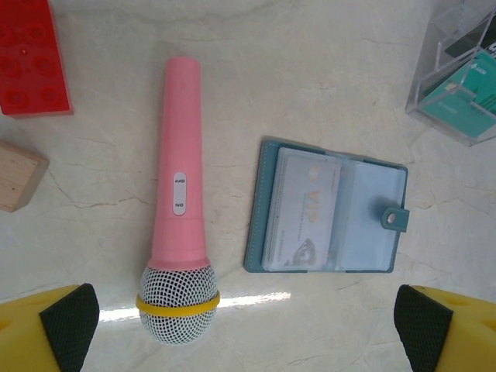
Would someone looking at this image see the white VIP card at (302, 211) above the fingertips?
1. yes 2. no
1. yes
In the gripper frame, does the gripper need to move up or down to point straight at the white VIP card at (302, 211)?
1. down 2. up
1. down
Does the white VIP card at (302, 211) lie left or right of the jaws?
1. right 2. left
1. right
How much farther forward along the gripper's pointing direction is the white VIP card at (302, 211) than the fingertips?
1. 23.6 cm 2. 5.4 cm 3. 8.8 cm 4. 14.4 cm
4. 14.4 cm
